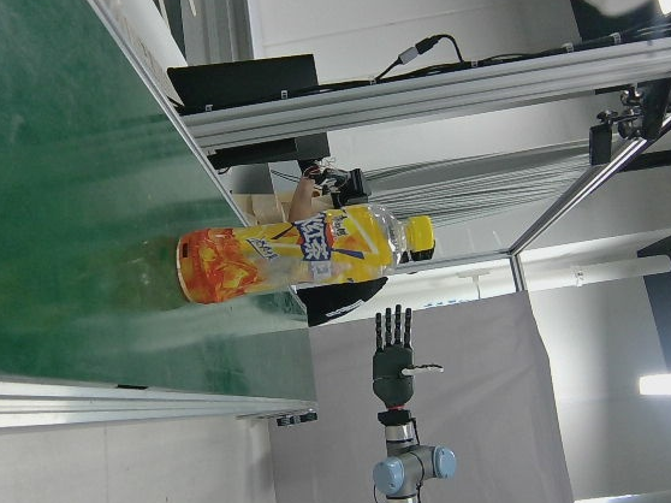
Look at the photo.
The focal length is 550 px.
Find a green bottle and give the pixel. Not in view
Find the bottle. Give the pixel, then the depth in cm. <296, 253>, 46.2 cm
